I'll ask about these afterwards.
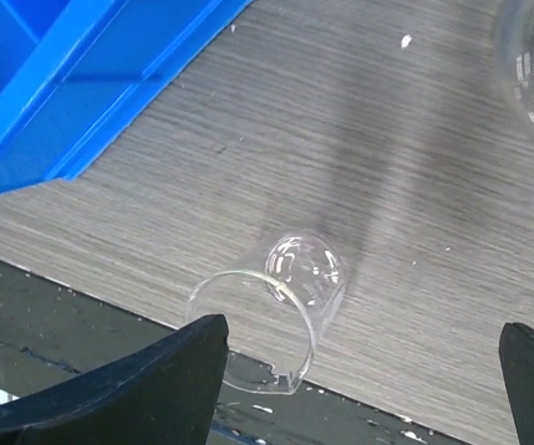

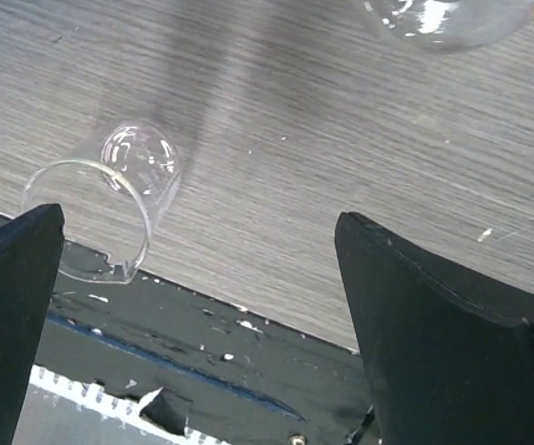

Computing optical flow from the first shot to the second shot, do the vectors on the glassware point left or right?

Left.

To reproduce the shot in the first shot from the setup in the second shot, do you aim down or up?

Up.

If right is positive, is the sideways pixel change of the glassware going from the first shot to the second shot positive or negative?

Negative.

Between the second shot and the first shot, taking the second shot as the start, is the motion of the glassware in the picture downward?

Yes.

